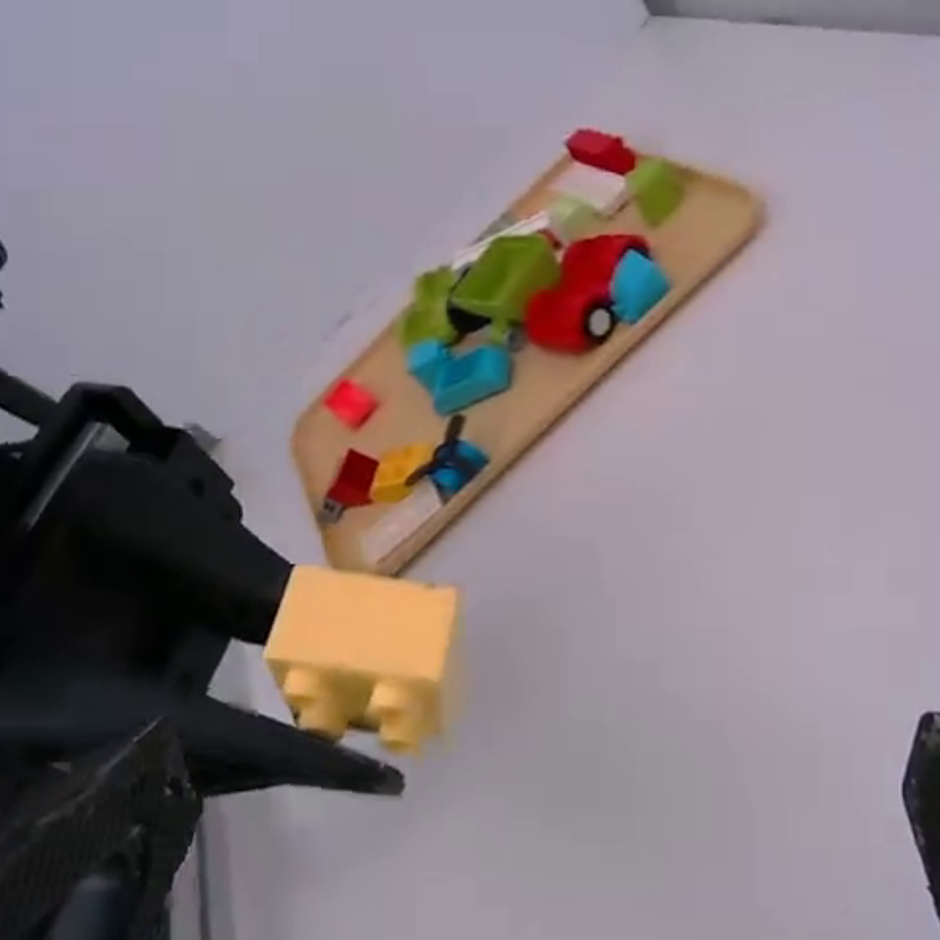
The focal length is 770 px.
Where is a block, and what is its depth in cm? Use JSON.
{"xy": [355, 655], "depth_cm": 13.7}
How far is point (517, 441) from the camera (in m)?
0.494
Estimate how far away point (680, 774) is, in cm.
32.0
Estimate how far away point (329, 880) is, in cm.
39.9
